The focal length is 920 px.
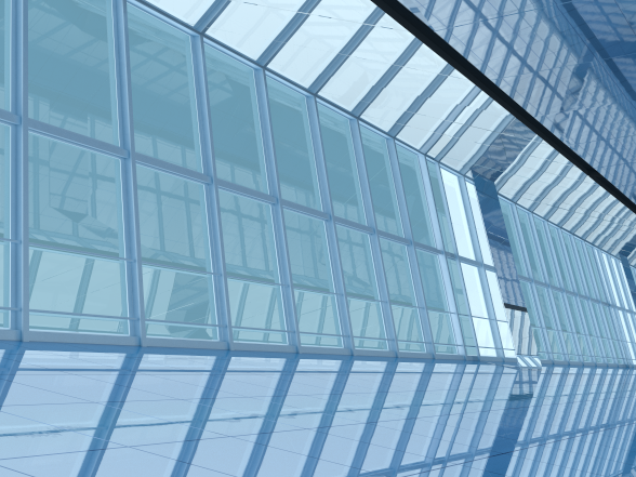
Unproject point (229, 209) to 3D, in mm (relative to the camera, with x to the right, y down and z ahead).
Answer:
(-3839, -1264, 41083)

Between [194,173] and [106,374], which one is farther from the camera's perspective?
[194,173]

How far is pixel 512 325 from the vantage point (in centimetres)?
2250

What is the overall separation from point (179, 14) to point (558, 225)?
24161 mm

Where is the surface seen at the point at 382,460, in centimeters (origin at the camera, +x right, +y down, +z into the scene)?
(34, 119, 580)

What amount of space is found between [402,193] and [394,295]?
17.9 m

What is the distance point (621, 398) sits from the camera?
1626cm

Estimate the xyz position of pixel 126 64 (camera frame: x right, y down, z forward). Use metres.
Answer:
(-2.55, -2.25, 12.01)

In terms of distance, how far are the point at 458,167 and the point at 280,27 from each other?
12.3 metres

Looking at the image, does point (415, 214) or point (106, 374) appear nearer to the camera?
point (106, 374)

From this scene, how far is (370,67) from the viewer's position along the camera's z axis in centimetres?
1249

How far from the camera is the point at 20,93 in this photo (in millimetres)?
10124

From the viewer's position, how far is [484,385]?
1408cm

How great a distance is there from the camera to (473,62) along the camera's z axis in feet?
34.3

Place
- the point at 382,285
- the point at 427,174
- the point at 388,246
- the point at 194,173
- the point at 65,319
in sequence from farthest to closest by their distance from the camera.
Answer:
the point at 65,319 → the point at 388,246 → the point at 427,174 → the point at 382,285 → the point at 194,173

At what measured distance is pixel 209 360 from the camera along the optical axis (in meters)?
10.9

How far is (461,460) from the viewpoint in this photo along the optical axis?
633 cm

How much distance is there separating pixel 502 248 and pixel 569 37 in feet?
46.2

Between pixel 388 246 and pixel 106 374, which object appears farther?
pixel 388 246

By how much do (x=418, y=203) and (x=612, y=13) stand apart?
32.5 m

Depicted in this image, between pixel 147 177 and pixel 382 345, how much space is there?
1405 cm

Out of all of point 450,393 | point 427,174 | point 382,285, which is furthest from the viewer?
point 427,174

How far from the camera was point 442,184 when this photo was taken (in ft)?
76.1
